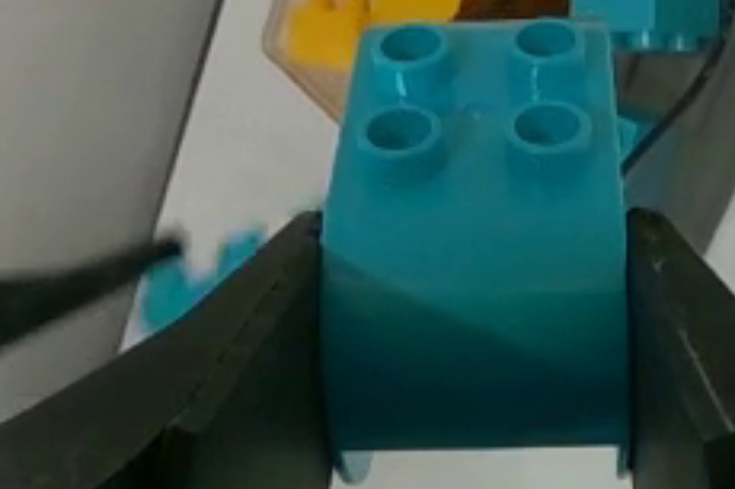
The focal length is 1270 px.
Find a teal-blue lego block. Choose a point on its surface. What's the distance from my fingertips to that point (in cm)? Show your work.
Where the fingertips would meet: at (485, 236), depth ≈ 14.9 cm
Teal-blue lego block: at (471, 305), depth ≈ 12.5 cm
Ahead = object depth - fingertip depth = 12.5 - 14.9 = -2.4 cm
Right of the fingertips ≈ -0.1 cm
Down from the fingertips ≈ 0.4 cm
Distance = √(ahead² + right² + down²) = √((-2.4)² + (-0.1)² + 0.4²) = 2.4 cm
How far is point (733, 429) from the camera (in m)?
0.082
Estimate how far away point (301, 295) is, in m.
0.118
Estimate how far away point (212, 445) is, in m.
0.084
